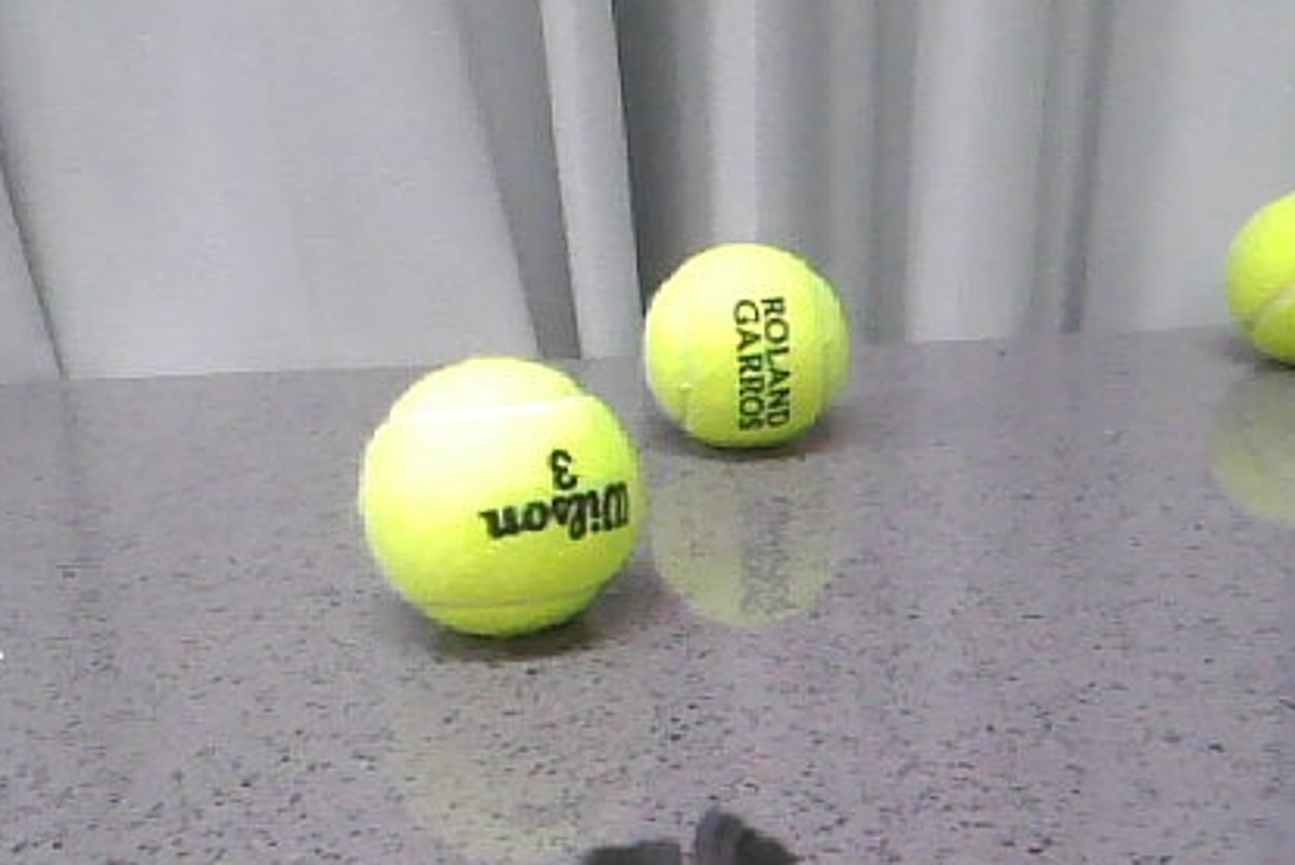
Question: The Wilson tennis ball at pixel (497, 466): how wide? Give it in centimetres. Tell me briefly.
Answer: Something like 6.6 cm.

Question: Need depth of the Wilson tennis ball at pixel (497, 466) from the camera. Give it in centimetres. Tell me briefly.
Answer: Close to 34.6 cm.

